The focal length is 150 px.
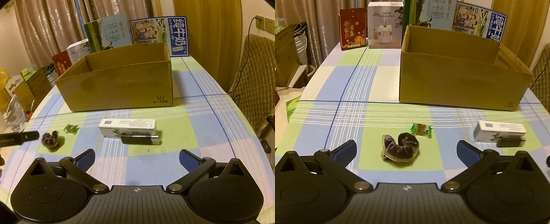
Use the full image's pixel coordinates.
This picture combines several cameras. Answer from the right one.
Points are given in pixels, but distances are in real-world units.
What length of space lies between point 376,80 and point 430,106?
0.172 metres

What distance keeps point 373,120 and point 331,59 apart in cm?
34.4

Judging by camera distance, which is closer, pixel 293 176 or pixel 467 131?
pixel 293 176

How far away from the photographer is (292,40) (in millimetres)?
859

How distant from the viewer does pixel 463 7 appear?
0.509 metres

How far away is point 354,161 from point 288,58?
1.133 meters

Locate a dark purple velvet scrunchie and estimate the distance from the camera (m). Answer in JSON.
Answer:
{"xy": [399, 147], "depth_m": 0.234}

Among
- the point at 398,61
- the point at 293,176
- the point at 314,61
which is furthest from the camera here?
the point at 314,61

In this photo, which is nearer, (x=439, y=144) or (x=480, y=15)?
(x=439, y=144)

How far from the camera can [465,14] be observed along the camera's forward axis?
53.3cm

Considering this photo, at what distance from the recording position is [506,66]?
1.362 ft

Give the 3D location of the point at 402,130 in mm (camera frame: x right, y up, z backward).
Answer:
(-21, -38, -310)

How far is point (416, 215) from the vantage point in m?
0.046

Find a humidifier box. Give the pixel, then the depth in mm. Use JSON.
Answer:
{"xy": [385, 25], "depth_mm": 507}

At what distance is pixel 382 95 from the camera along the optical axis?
0.380m

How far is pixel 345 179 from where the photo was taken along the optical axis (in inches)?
2.51

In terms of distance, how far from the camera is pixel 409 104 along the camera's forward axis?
36.6 cm

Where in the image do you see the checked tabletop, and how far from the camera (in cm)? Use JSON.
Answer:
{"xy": [349, 88], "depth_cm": 38.4}

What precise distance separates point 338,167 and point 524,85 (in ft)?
1.374

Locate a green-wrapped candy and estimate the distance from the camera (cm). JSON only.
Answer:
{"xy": [421, 129], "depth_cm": 30.1}

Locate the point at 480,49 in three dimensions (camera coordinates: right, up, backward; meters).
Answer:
(0.235, 0.211, -0.458)
